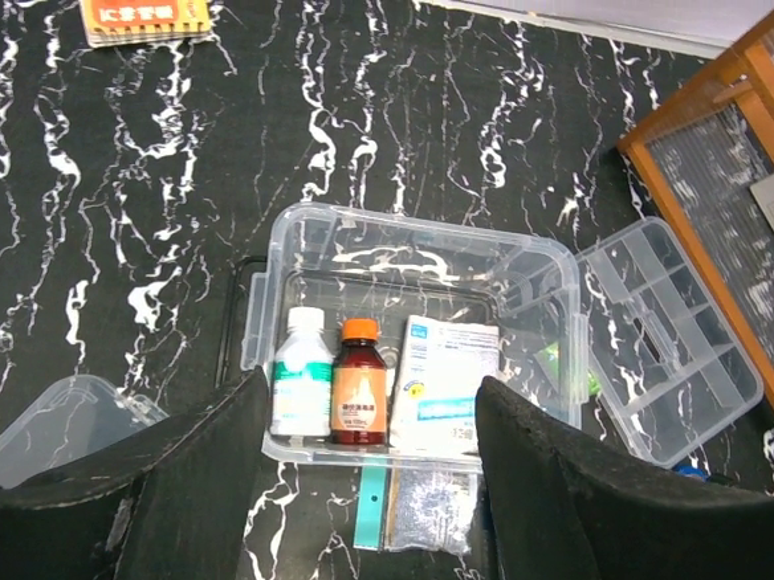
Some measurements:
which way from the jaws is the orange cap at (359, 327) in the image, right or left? left
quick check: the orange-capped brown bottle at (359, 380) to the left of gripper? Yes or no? yes
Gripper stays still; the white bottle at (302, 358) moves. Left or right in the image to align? right
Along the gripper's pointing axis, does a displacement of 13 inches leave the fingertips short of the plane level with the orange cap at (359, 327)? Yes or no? no
